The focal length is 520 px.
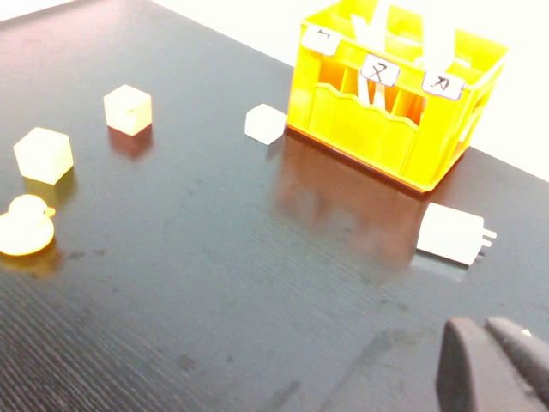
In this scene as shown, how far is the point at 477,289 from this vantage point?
0.48m

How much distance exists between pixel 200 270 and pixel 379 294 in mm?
160

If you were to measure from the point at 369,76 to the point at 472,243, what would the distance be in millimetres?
192

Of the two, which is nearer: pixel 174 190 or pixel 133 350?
pixel 133 350

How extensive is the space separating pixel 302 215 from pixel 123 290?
19.0cm

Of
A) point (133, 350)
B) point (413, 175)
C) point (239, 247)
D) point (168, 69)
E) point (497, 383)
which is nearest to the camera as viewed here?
point (497, 383)

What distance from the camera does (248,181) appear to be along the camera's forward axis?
1.803 ft

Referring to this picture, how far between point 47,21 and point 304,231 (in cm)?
50.6

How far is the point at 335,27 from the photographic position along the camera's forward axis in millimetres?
602

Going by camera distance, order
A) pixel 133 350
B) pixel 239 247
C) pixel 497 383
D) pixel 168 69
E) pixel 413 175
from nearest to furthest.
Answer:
pixel 497 383, pixel 133 350, pixel 239 247, pixel 413 175, pixel 168 69

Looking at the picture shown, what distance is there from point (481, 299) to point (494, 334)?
0.40 meters

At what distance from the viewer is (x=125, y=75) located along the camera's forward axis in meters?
0.67

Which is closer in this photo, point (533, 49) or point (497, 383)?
point (497, 383)

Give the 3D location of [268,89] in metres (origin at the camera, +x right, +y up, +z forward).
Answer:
(-0.006, 0.169, 0.690)

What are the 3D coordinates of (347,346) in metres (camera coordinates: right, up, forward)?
(0.060, -0.103, 0.418)

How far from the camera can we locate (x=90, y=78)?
64.8cm

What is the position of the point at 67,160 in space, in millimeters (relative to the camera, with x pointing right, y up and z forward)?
(-204, 57, 520)

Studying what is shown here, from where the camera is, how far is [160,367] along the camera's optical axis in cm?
38.2

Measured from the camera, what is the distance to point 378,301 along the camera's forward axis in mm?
457

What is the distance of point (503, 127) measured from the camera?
64.9 centimetres

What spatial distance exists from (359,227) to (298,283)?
4.09 inches

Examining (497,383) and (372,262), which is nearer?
(497,383)

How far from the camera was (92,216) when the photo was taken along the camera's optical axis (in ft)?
1.58
